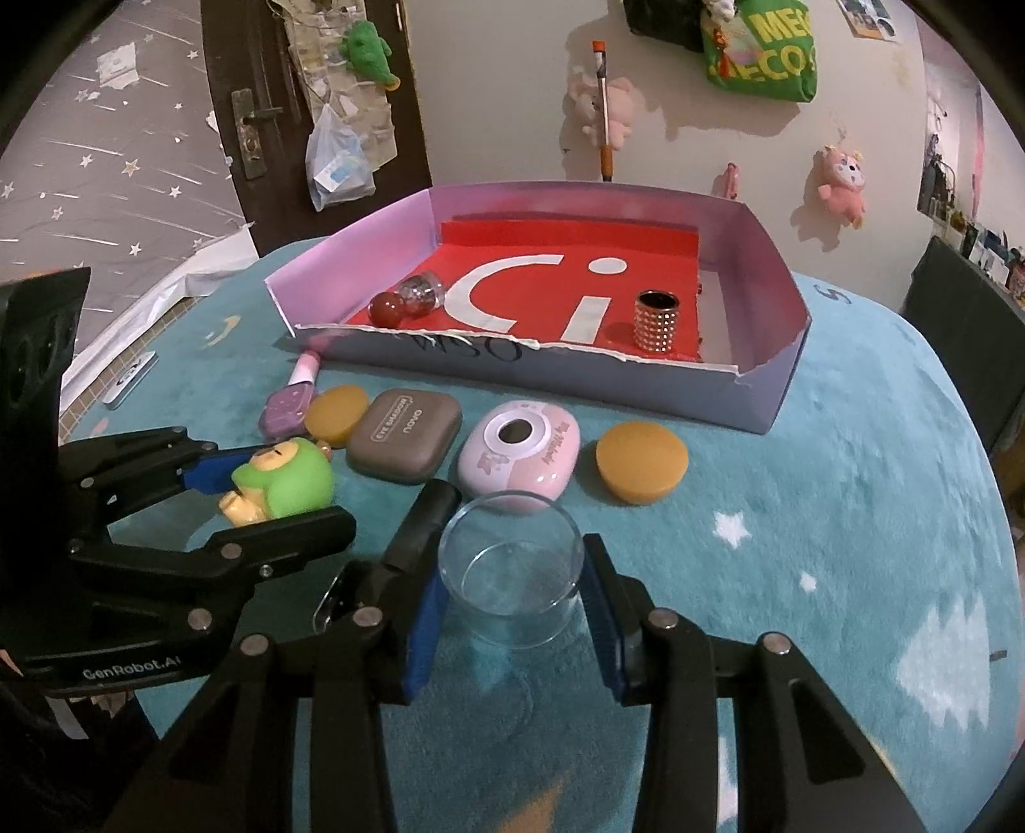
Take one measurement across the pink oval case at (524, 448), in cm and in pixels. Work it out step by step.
Physical span ~ 4.5 cm
Edge pixels: (464, 446), (578, 451)
Span in the image = sqrt((578 - 464)**2 + (451 - 446)**2) = 114 px
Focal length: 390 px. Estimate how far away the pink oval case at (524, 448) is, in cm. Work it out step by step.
Depth = focal length * physical span / span in the image = 390 * 4.5 / 114 = 15.4 cm
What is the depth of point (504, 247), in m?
0.35
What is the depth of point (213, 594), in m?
0.08
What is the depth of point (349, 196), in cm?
84.1
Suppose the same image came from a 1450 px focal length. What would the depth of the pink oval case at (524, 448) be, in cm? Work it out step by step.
Depth = focal length * physical span / span in the image = 1450 * 4.5 / 114 = 57.2 cm
